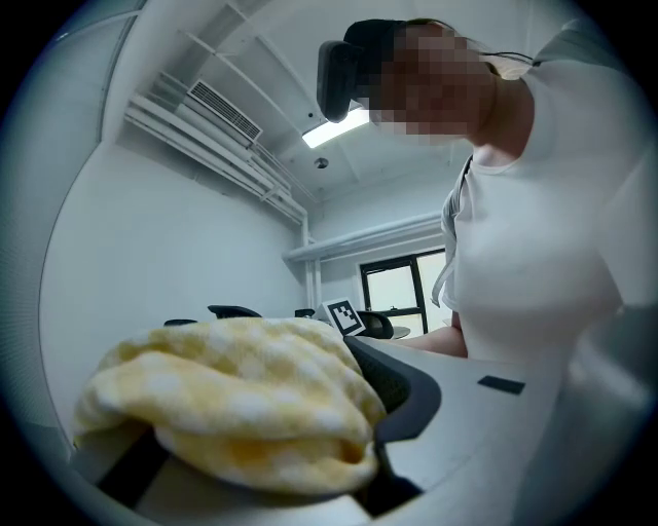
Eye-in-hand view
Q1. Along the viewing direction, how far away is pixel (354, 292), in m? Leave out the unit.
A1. 2.50

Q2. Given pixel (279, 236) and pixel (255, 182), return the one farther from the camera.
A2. pixel (279, 236)

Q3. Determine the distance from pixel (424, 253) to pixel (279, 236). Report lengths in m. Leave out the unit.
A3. 2.49

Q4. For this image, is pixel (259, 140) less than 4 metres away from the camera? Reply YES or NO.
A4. YES

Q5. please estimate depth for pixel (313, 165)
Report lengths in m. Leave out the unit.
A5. 2.41

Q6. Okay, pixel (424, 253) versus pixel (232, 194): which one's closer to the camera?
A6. pixel (232, 194)

